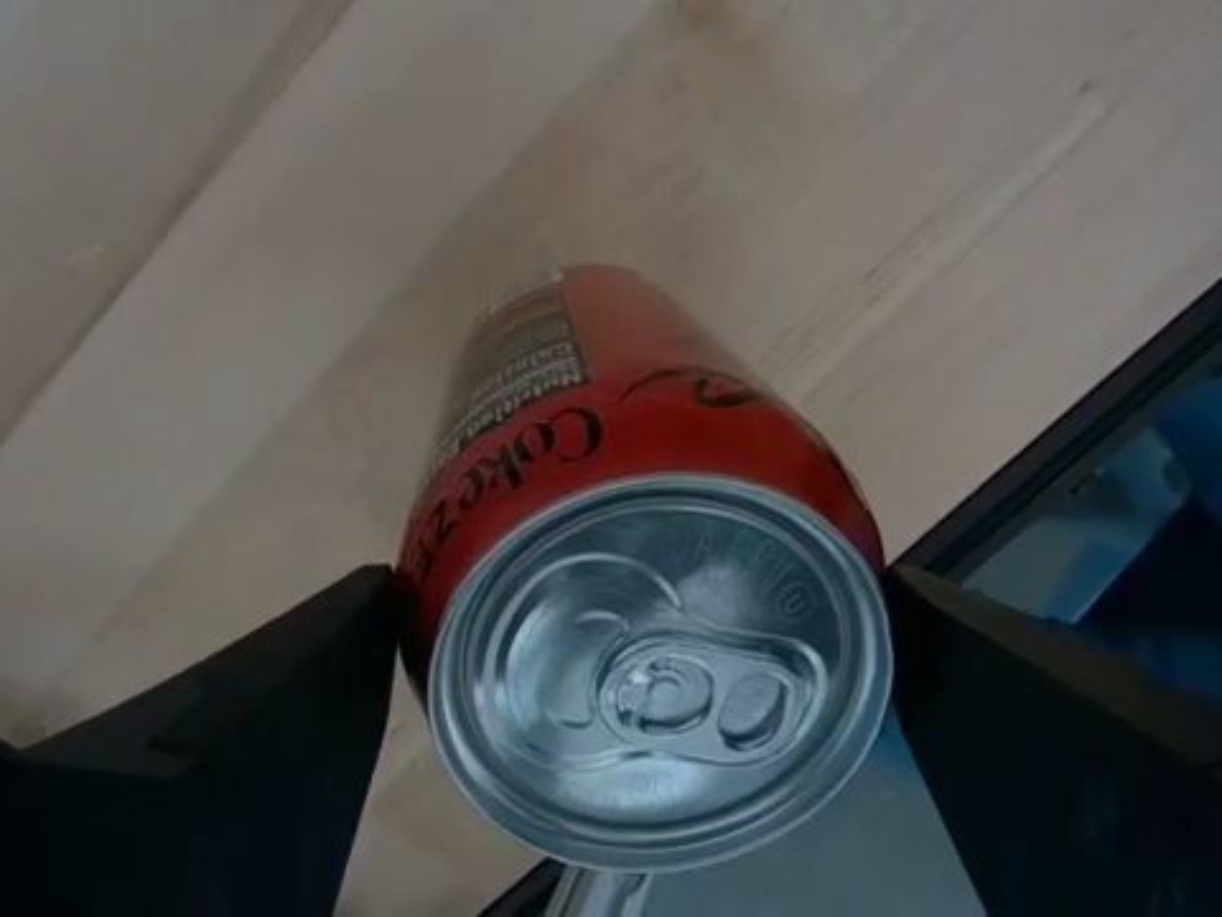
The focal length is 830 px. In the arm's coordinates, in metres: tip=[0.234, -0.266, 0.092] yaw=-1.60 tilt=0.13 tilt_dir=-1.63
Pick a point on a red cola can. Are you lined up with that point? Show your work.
Red cola can: at (640, 625)
Going straight down, the gripper lands at: (657, 610)
Offset right in the image ≈ -0.005 m
Offset up in the image ≈ 0.007 m
Image right, in the arm's axes = (cos(yaw), sin(yaw)) = (cos(-1.60), sin(-1.60)) = (-0.029, -1.000)
Image up, in the arm's axes = (-sin(yaw), cos(yaw)) = (1.000, -0.029)
Move = offset right × image right + offset up × image up = -0.005 × (-0.029, -1.000) + 0.007 × (1.000, -0.029) = (0.007, 0.005) m
New position = tip + move = (0.234, -0.266) + (0.007, 0.005) = (0.241, -0.261) m
Distance to move = √(0.007² + 0.005²) = 0.009 m
Lined up (within 0.02 m)? 0.009 < 0.02, so yes
